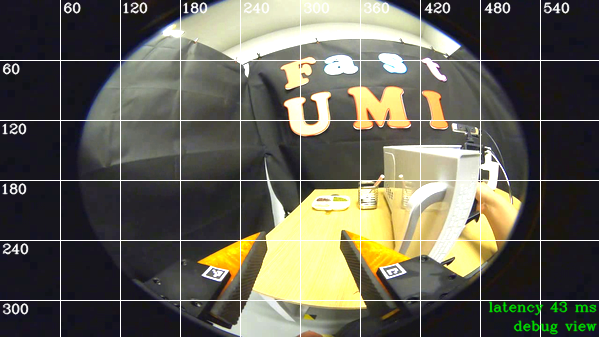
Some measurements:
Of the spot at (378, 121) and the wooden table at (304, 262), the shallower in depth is the wooden table at (304, 262).
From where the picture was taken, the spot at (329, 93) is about thirty-three inches away.
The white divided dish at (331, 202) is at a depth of twenty-five inches.
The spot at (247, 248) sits four inches from the camera.
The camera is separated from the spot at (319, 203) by twenty-five inches.
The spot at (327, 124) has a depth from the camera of thirty-five inches.
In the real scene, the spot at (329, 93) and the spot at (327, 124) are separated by nine inches, point to point.
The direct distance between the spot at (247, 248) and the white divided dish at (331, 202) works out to twenty-three inches.
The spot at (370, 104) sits thirty inches from the camera.
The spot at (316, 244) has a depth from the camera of fourteen inches.
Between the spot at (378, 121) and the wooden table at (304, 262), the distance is thirty-five inches.
